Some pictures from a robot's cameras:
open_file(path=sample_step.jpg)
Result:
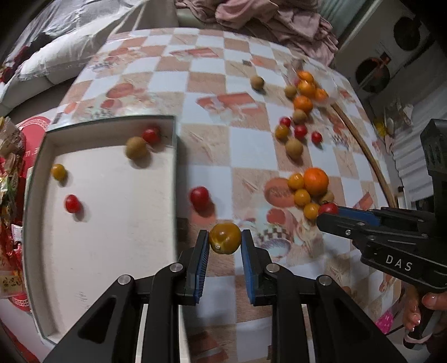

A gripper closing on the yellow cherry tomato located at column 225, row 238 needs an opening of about 2.2 cm.
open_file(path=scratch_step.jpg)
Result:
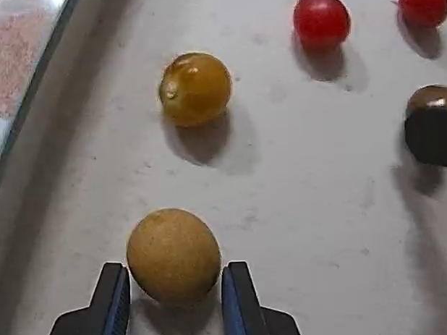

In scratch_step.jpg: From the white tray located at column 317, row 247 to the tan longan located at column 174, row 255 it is 5.6 cm.
